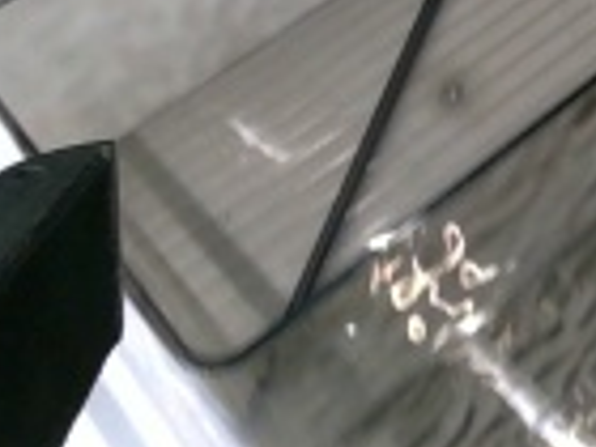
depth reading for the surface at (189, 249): 31cm.
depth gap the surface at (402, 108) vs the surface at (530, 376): 10cm.
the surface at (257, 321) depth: 29cm.
